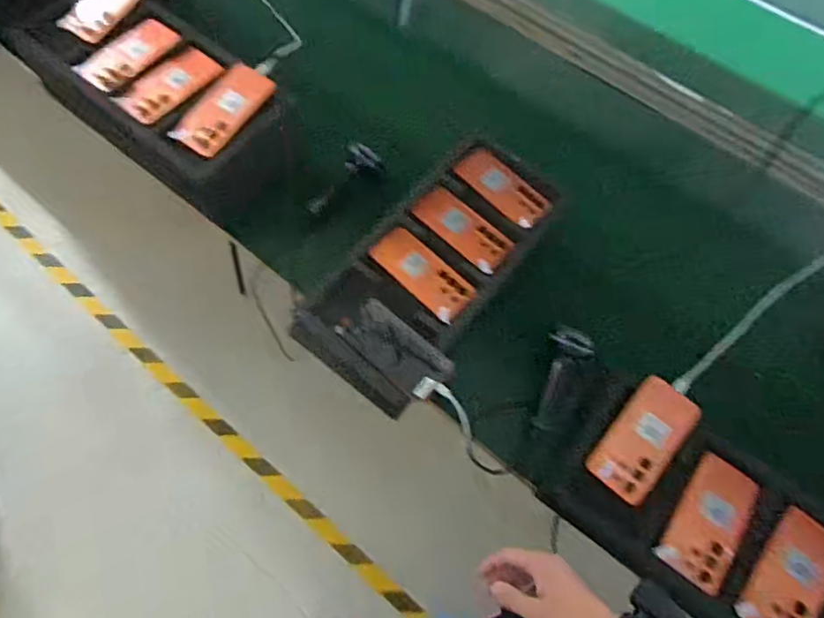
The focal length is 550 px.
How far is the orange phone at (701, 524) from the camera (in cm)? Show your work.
Opposite edges: (737, 467), (683, 577)
Real size across the line of sight ≈ 15.7 cm
Size in the image = √((737 - 683)² + (577 - 467)²) = 123 px
Depth = focal length × real size / size in the image = 550 × 15.7 / 123 = 70.2 cm
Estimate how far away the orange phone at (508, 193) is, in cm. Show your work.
Opposite edges: (463, 155), (541, 220)
Real size across the line of sight ≈ 18.3 cm
Size in the image = √((541 - 463)² + (220 - 155)²) = 102 px
Depth = focal length × real size / size in the image = 550 × 18.3 / 102 = 98.7 cm
